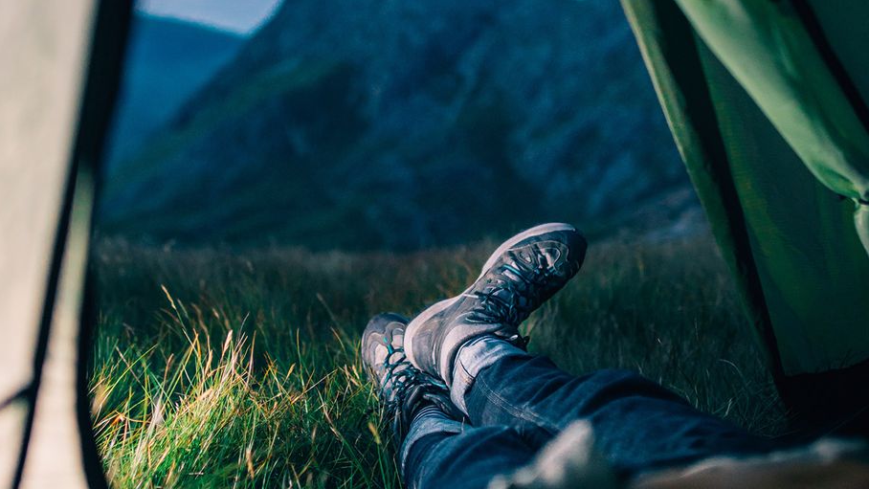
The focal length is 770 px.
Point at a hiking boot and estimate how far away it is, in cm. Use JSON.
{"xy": [497, 297], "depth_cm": 96.1}
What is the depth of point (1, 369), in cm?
50.8
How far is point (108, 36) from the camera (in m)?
0.502
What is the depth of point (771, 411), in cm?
99.3
